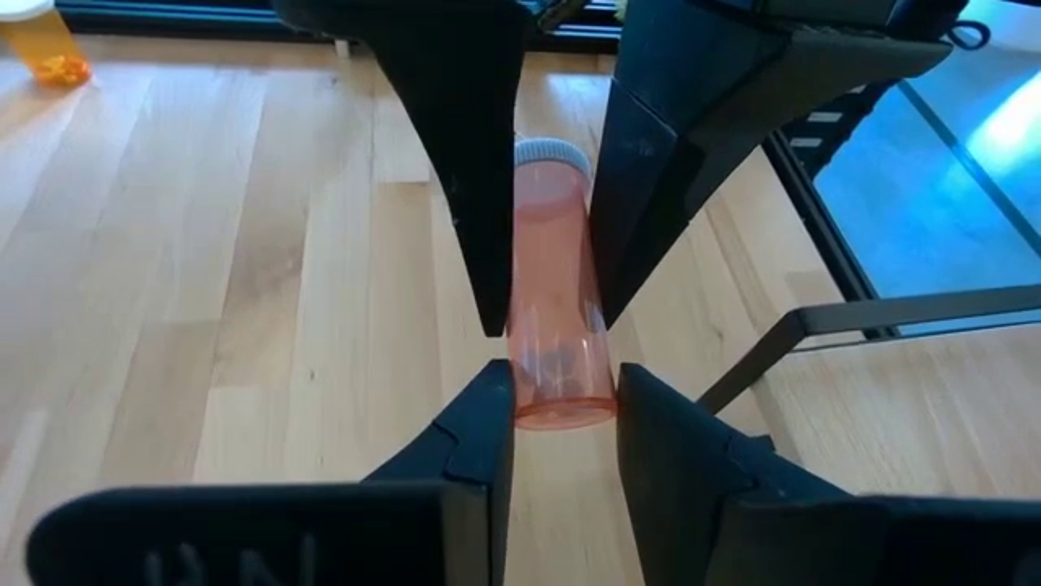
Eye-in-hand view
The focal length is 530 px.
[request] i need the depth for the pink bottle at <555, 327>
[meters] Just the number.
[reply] 0.110
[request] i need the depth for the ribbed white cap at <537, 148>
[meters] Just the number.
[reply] 0.126
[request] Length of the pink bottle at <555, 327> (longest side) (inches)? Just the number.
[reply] 2.6
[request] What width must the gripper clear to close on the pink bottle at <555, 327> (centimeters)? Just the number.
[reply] 1.8
